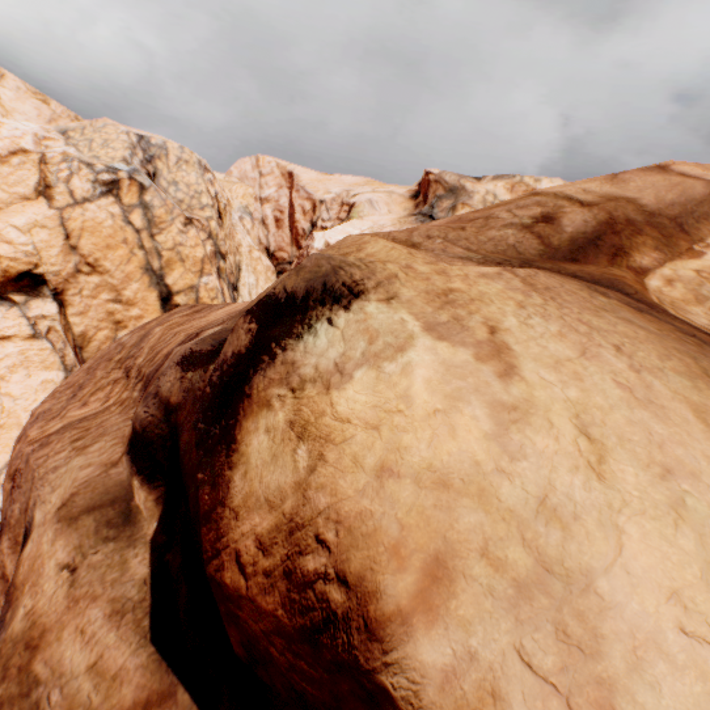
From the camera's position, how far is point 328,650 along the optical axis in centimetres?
132

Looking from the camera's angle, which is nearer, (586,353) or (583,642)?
(583,642)

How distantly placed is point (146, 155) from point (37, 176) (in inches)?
311

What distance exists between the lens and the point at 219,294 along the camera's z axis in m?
32.0

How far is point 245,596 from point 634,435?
5.23ft

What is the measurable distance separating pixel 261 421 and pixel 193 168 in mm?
35151

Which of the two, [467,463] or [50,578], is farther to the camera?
[50,578]

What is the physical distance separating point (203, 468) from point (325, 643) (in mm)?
1122

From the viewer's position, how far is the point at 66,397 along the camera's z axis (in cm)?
737

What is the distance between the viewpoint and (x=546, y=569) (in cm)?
129

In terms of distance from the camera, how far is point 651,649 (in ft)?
3.82

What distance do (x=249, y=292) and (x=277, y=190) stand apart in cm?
1405

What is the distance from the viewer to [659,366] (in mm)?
2112

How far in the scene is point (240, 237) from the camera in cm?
4112

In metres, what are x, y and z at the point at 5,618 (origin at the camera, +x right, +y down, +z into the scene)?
(-3.41, 2.56, 4.09)

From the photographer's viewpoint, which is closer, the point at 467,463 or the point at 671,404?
the point at 467,463

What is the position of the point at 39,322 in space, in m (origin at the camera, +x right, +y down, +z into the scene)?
(-17.09, -1.77, 21.96)

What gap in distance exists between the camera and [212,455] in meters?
2.15

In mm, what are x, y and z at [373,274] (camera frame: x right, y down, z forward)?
(111, -488, 2498)

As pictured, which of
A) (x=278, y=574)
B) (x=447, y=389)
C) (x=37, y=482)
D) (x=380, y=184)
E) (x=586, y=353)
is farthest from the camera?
(x=380, y=184)

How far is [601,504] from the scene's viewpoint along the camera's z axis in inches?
56.1

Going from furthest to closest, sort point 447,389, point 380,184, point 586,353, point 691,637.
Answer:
point 380,184 > point 586,353 > point 447,389 > point 691,637

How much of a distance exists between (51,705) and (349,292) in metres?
3.82
